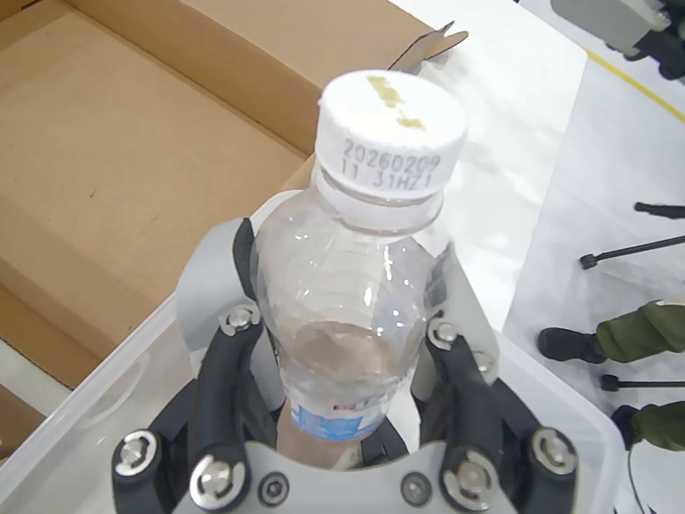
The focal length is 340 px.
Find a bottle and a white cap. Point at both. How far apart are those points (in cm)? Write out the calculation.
Bottle: pixel (350, 256), depth ≈ 9.2 cm
White cap: pixel (391, 133), depth ≈ 6.9 cm
Difference across the image ≈ 2.7 cm
Depth difference = 9.2 - 6.9 = 2.3 cm
Distance = sqrt(difference across the image^2 + depth difference^2) = sqrt(2.7^2 + 2.3^2) = 3.5 cm
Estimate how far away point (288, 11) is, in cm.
28.2
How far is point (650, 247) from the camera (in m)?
1.163
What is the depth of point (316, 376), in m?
0.103
